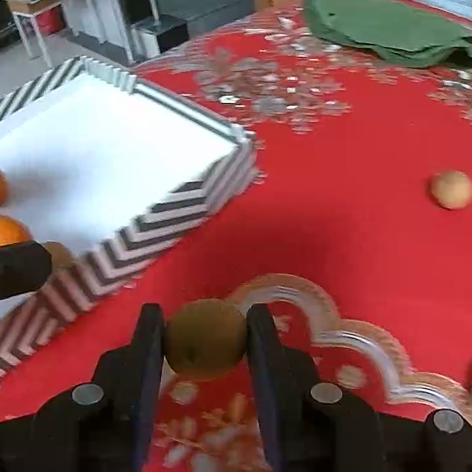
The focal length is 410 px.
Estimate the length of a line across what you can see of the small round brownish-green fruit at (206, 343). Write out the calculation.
Actual size ≈ 2.4 cm
Edge pixels: (206, 299), (206, 379)
Apparent size = 379 - 299 = 80 px
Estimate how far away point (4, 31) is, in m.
2.754
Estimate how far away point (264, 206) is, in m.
0.241
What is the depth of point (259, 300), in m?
0.199
